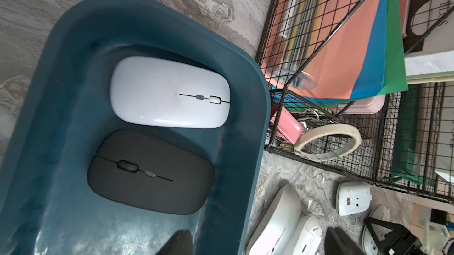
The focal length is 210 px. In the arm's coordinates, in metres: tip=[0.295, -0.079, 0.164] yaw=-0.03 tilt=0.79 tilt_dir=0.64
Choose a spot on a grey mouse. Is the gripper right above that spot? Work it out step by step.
Grey mouse: pixel (143, 172)
Spot straight below the gripper: (173, 174)
Error right in the picture ≈ -0.025 m
Error up in the picture ≈ 0.005 m
Picture right, in the arm's axes = (cos(yaw), sin(yaw)) = (cos(-0.03), sin(-0.03)) = (1.000, -0.030)
Picture up, in the arm's axes = (-sin(yaw), cos(yaw)) = (0.030, 1.000)
Move = error right × picture right + error up × picture up = -0.025 × (1.000, -0.030) + 0.005 × (0.030, 1.000) = (-0.025, 0.006) m
New position = tip + move = (0.295, -0.079) + (-0.025, 0.006) = (0.270, -0.073) m
Length of the move = √((-0.025)² + 0.006²) = 0.026 m
Lined up (within 0.02 m)? 0.026 ≥ 0.02, so no
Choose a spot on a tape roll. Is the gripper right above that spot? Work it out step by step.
Tape roll: pixel (334, 129)
Spot straight below the gripper: (173, 174)
Error right in the picture ≈ 0.173 m
Error up in the picture ≈ 0.033 m
Picture right, in the arm's axes = (cos(yaw), sin(yaw)) = (cos(-0.03), sin(-0.03)) = (1.000, -0.030)
Picture up, in the arm's axes = (-sin(yaw), cos(yaw)) = (0.030, 1.000)
Move = error right × picture right + error up × picture up = 0.173 × (1.000, -0.030) + 0.033 × (0.030, 1.000) = (0.174, 0.028) m
New position = tip + move = (0.295, -0.079) + (0.174, 0.028) = (0.469, -0.051) m
Length of the move = √(0.174² + 0.028²) = 0.176 m
Lined up (within 0.02 m)? 0.176 ≥ 0.02, so no
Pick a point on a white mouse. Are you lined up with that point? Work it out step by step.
White mouse: pixel (164, 92)
Spot straight below the gripper: (173, 174)
Error right in the picture ≈ -0.008 m
Error up in the picture ≈ 0.069 m
Picture right, in the arm's axes = (cos(yaw), sin(yaw)) = (cos(-0.03), sin(-0.03)) = (1.000, -0.030)
Picture up, in the arm's axes = (-sin(yaw), cos(yaw)) = (0.030, 1.000)
Move = error right × picture right + error up × picture up = -0.008 × (1.000, -0.030) + 0.069 × (0.030, 1.000) = (-0.006, 0.069) m
New position = tip + move = (0.295, -0.079) + (-0.006, 0.069) = (0.289, -0.010) m
Length of the move = √((-0.006)² + 0.069²) = 0.069 m
Lined up (within 0.02 m)? 0.069 ≥ 0.02, so no
